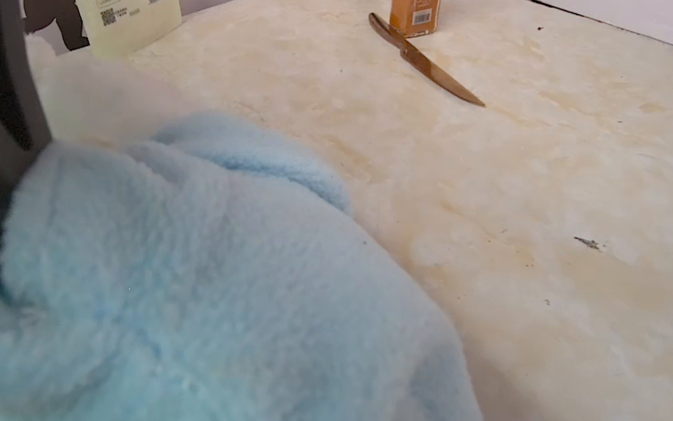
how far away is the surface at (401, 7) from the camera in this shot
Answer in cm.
I'd estimate 53.4 cm.

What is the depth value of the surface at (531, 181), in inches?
About 14.9 in from the camera.

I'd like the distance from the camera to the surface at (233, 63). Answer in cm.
It's about 50.8 cm away.

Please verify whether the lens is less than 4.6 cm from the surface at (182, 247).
No

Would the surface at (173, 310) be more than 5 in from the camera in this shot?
No

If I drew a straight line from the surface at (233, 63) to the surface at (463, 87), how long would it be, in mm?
About 242 mm, straight-line.

